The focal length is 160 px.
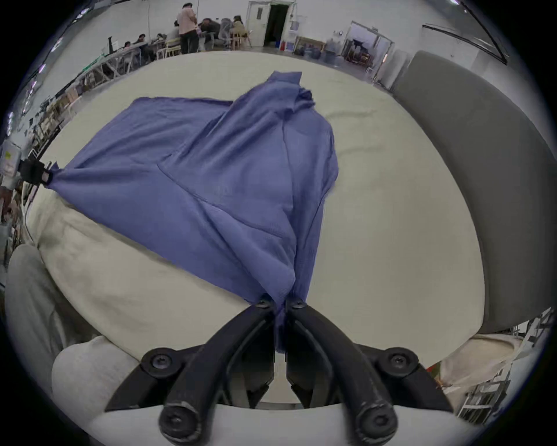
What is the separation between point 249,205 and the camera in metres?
0.13

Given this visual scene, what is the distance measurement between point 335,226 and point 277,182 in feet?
0.32

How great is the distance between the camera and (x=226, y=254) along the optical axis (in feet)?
0.38

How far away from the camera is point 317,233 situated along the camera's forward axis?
0.594ft

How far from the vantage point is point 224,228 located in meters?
0.12

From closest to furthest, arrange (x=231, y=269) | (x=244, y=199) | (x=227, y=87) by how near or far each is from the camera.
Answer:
(x=231, y=269) → (x=244, y=199) → (x=227, y=87)

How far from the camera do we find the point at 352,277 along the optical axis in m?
0.17

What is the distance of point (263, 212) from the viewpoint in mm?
129

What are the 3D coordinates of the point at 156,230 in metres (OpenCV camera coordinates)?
(-0.101, 0.006, 0.112)

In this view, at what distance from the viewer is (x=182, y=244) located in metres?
0.11

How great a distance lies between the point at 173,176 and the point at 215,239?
0.261 ft

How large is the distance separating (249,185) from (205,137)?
0.09 m

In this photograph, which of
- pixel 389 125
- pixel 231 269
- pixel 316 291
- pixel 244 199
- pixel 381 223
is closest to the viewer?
pixel 231 269

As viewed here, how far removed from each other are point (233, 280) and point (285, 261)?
40 millimetres

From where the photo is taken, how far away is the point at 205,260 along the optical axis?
0.11m

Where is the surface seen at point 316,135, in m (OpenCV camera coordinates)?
(0.054, -0.124, 0.208)

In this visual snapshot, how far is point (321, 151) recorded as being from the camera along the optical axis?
0.23 metres

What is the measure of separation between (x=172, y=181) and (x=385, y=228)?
0.896 feet

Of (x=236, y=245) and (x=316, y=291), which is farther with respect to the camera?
(x=316, y=291)

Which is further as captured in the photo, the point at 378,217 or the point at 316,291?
the point at 378,217

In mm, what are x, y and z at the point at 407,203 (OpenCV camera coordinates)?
(241, -37, 245)

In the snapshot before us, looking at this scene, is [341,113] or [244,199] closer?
[244,199]

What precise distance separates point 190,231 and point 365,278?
195mm
